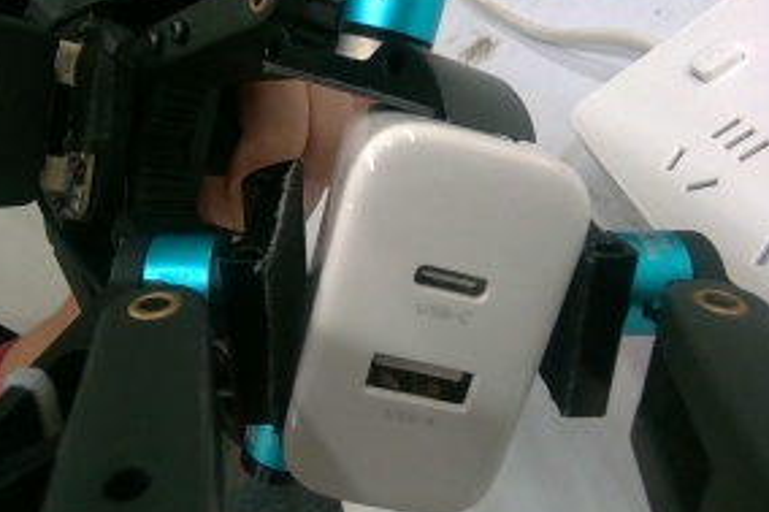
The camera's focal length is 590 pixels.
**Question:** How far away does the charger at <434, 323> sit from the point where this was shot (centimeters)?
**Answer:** 8.0 cm

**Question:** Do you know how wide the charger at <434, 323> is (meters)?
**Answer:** 0.033 m

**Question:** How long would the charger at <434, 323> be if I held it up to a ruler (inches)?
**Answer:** 2.2 in

